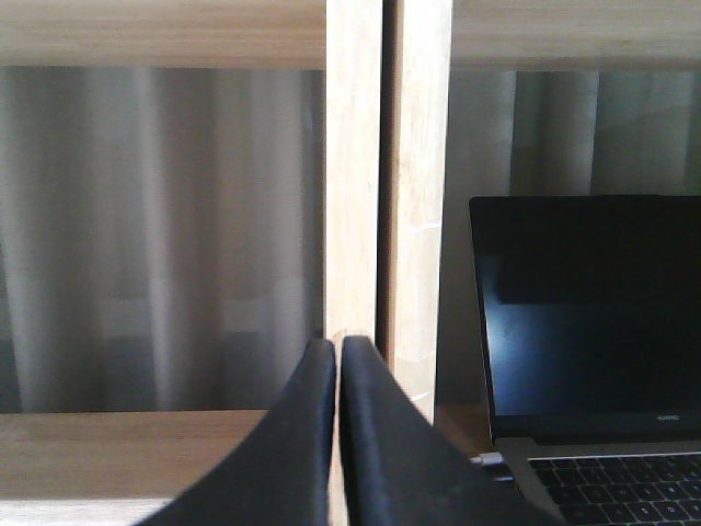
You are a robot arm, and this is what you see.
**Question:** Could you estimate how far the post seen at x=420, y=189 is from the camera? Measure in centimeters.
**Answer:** about 21.2 centimeters

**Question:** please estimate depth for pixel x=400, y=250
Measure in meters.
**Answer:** about 0.215 meters

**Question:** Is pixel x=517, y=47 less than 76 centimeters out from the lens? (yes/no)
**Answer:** yes

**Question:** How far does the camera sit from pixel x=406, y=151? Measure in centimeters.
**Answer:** about 21.0 centimeters

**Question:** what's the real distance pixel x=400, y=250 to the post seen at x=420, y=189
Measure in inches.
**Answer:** about 1.0 inches

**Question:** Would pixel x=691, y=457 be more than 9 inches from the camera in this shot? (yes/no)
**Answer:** yes

